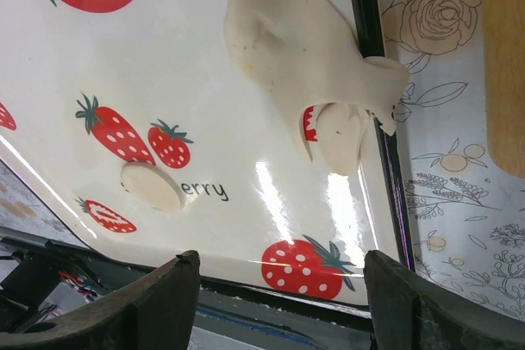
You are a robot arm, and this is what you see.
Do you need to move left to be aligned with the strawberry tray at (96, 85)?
Yes
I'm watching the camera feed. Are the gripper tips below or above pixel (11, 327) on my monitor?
Above
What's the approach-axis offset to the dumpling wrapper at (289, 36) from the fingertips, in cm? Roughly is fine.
7 centimeters
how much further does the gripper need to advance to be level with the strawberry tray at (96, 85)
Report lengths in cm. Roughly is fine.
13 centimeters
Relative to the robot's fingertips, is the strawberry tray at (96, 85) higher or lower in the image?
Higher
